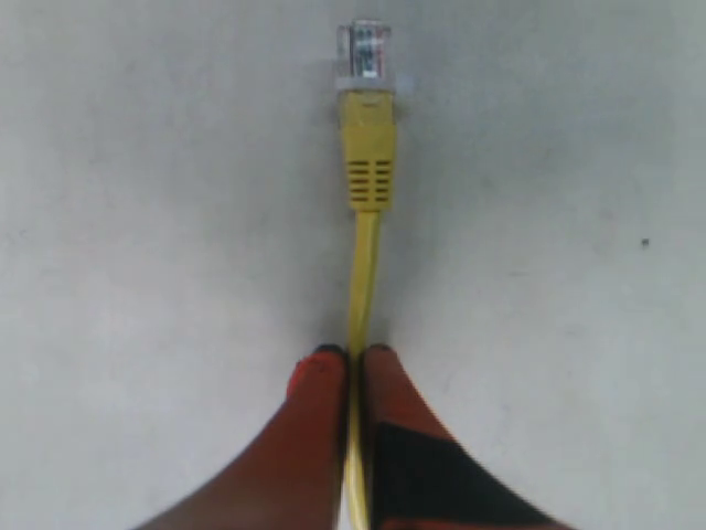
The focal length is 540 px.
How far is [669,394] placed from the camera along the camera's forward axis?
13.6 cm

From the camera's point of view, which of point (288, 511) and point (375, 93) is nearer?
point (288, 511)

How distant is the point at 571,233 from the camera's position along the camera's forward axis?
133mm

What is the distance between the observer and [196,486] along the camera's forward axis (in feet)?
0.429

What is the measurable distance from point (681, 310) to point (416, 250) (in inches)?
2.64

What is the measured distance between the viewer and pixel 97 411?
0.129 m

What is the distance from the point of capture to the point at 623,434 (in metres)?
0.136

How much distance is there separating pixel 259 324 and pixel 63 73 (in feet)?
0.240

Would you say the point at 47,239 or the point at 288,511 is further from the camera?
the point at 47,239

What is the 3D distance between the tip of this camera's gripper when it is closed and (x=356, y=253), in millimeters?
29

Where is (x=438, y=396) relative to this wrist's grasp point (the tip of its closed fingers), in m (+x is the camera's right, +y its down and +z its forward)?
(0.020, 0.006, 0.014)

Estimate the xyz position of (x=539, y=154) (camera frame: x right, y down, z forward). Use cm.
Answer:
(4.5, -2.1, 13.1)

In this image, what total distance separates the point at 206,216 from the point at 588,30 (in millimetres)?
101

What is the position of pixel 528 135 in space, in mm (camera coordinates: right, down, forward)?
(43, -25, 131)

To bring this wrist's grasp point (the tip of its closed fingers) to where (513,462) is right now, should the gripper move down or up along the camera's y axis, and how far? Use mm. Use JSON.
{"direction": "down", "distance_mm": 23}

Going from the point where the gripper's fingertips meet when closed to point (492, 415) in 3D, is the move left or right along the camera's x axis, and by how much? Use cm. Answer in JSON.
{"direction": "right", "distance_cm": 3.3}

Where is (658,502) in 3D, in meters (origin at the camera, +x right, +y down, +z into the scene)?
(0.077, 0.066, 0.137)

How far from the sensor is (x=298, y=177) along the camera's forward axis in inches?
5.09

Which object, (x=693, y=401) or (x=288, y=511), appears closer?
(x=288, y=511)

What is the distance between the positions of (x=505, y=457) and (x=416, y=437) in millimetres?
66

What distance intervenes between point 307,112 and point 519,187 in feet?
0.177

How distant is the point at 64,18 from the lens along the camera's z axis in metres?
0.125

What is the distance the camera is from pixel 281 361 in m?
0.131

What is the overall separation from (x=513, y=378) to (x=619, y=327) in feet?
0.095

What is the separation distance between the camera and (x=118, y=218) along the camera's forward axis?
12.8 centimetres
